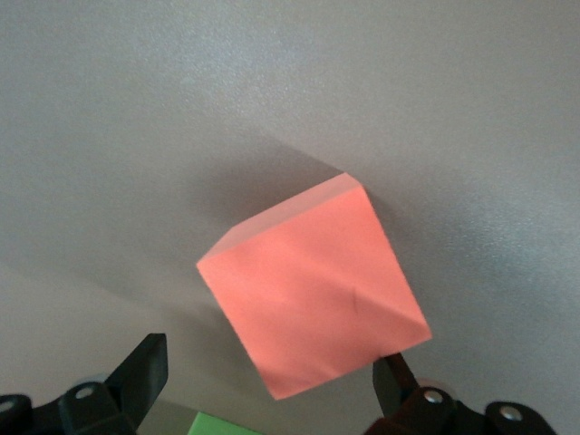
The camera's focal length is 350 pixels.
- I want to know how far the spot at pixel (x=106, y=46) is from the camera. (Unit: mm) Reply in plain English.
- The spot at pixel (x=106, y=46) has a depth from the camera of 162 millimeters.
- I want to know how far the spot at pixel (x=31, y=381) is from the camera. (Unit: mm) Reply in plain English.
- The spot at pixel (x=31, y=381) has a depth from the camera of 206 millimeters.
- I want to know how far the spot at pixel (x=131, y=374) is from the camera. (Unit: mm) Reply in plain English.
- The spot at pixel (x=131, y=374) has a depth from the camera of 117 millimeters.
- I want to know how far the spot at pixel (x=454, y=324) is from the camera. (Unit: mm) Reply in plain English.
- The spot at pixel (x=454, y=324) has a depth from the camera of 182 millimeters.
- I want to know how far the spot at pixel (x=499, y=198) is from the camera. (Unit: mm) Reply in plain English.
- The spot at pixel (x=499, y=198) has a depth from the camera of 167 millimeters.
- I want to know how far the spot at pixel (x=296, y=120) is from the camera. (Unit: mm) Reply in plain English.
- The spot at pixel (x=296, y=120) has a depth from the camera of 165 millimeters.
